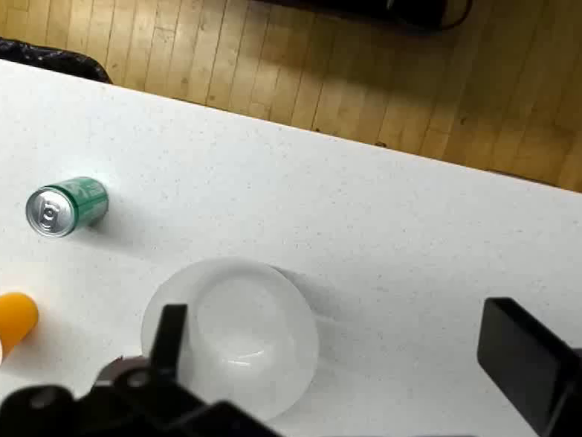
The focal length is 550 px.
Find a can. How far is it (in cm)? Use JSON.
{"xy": [68, 203], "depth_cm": 56.8}
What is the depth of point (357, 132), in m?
1.479
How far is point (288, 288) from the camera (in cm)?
65.1
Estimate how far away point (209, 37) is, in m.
1.468
